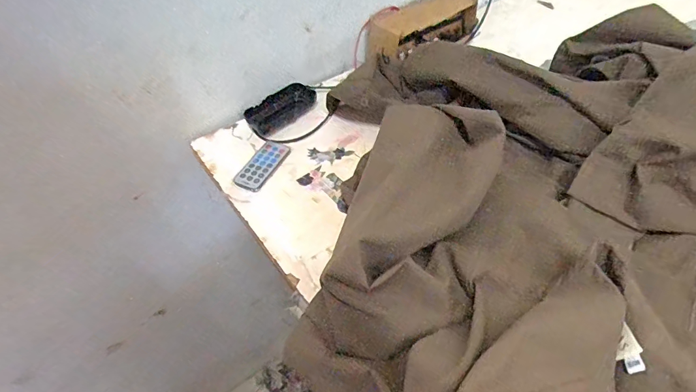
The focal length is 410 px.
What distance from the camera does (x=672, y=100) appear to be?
0.405 m

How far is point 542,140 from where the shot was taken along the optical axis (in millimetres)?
478

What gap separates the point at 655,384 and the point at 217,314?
801 mm

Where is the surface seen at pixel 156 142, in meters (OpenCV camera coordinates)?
(-0.255, -0.072, 0.544)

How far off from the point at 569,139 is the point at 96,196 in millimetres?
574

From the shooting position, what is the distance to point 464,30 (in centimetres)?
68.9

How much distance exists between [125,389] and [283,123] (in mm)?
637

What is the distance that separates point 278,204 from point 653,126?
406 millimetres

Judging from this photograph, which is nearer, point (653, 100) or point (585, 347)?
point (585, 347)

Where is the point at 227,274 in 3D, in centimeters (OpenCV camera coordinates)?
(-25.0, 16.2, 84.9)

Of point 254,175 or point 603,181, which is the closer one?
point 603,181

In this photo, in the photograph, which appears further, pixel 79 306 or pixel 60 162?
pixel 79 306

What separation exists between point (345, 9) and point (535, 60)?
12.41 inches

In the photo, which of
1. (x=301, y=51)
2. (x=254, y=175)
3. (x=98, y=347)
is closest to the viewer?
(x=254, y=175)

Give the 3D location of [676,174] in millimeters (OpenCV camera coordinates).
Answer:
(317, -21, 394)

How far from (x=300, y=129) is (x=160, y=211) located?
0.258 meters

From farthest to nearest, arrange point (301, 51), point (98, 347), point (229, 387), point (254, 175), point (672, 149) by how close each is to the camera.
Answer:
point (229, 387), point (98, 347), point (301, 51), point (254, 175), point (672, 149)

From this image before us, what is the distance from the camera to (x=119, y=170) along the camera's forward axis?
51.2cm

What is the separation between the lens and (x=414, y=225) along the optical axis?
0.332 metres

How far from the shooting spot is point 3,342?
59.7 centimetres

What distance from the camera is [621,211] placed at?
0.417 meters

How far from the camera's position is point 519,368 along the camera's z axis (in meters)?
0.261

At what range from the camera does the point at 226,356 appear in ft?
3.227
